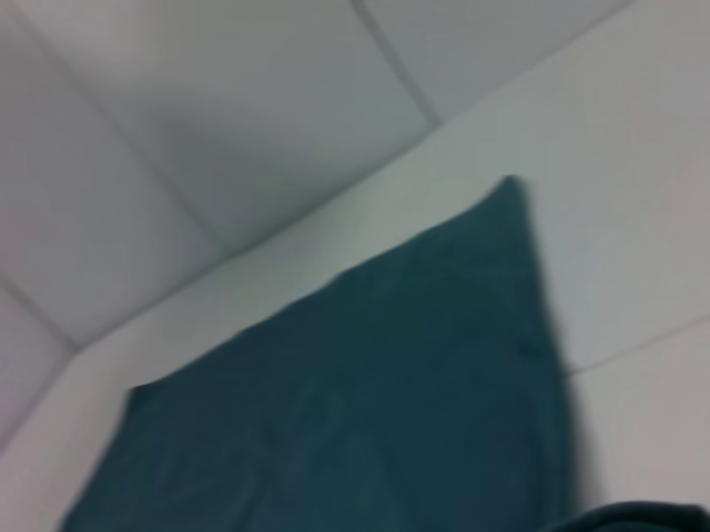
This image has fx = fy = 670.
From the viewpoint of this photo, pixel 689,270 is 15.2in away.
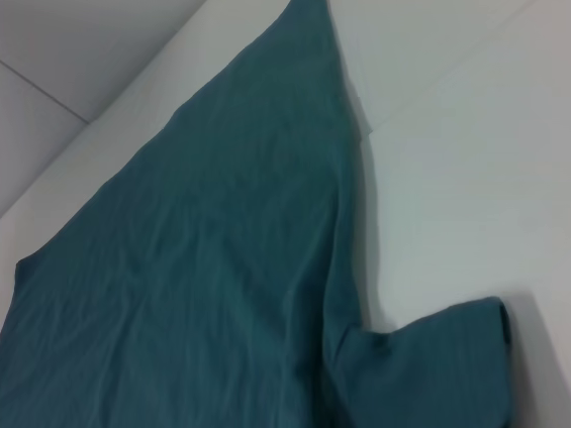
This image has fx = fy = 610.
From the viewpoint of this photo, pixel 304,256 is 14.0in away.
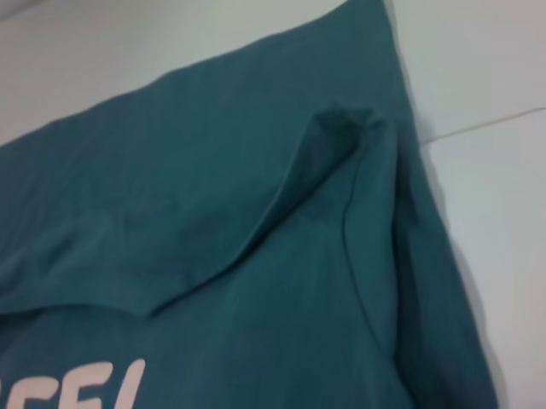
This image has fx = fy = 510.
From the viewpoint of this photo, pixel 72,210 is 16.9in away.
